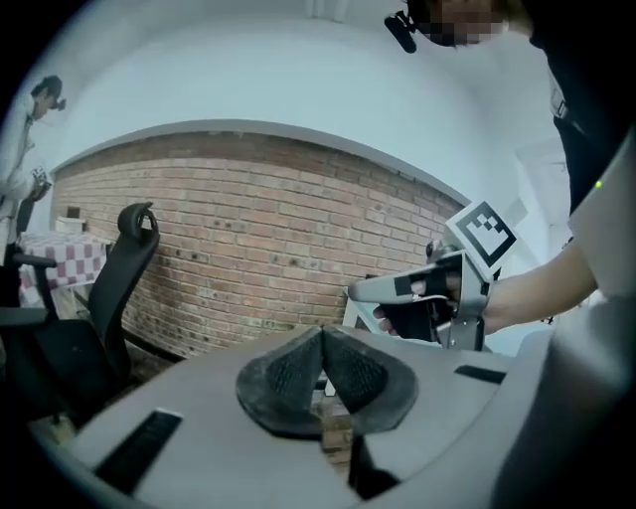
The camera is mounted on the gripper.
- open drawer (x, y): Not visible.
- brick wall pixel: (x=279, y=250)
- farthest of the point at (x=242, y=135) and the point at (x=454, y=245): The point at (x=242, y=135).
